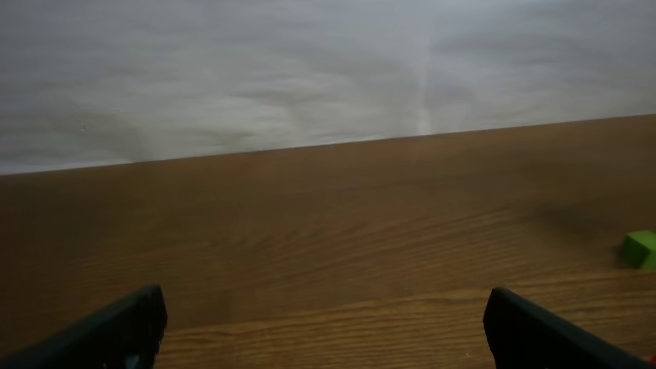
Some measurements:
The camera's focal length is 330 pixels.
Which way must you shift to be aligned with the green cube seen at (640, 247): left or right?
right
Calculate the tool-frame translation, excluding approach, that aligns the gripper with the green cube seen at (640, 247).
right: 30.3 cm, down: 12.7 cm
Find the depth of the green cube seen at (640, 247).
32.7 cm
